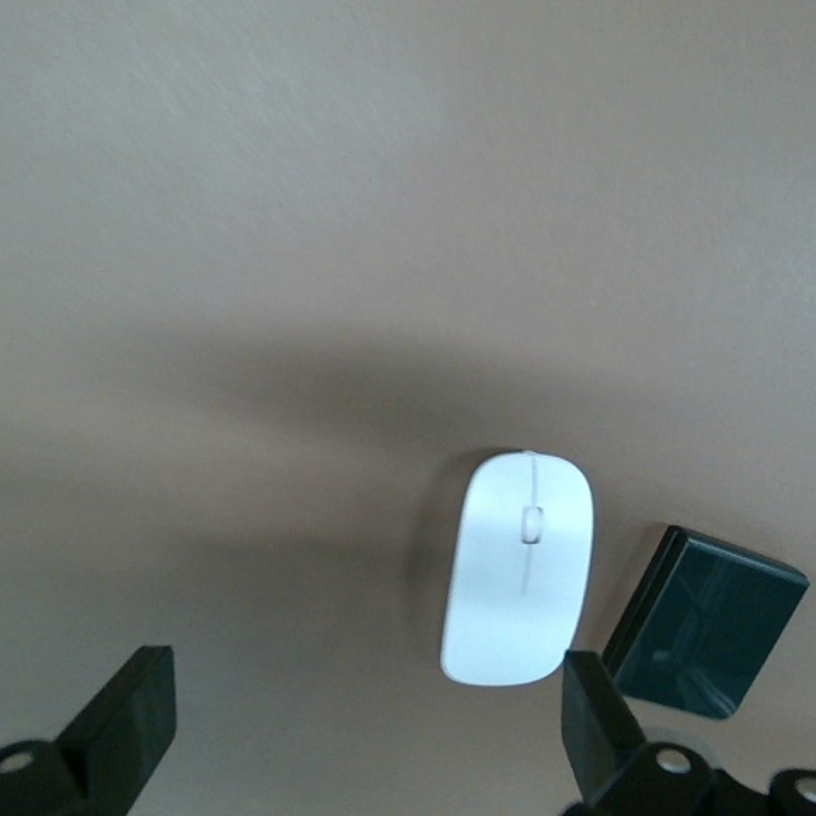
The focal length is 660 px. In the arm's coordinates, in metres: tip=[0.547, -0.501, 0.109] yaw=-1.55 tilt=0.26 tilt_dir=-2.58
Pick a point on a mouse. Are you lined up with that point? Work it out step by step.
Mouse: pixel (521, 565)
Where the gripper would land: (347, 479)
Offset right in the picture ≈ 0.066 m
Offset up in the picture ≈ -0.030 m
Picture right, in the arm's axes = (cos(yaw), sin(yaw)) = (cos(-1.55), sin(-1.55)) = (0.021, -1.000)
Picture up, in the arm's axes = (-sin(yaw), cos(yaw)) = (1.000, 0.021)
Move = offset right × picture right + offset up × picture up = 0.066 × (0.021, -1.000) + (-0.030) × (1.000, 0.021) = (-0.029, -0.067) m
Goal = tip + move = (0.547, -0.501) + (-0.029, -0.067) = (0.518, -0.568) m
Length of the move = √((-0.029)² + (-0.067)²) = 0.073 m
Lined up (within 0.02 m)? 0.073 ≥ 0.02, so no
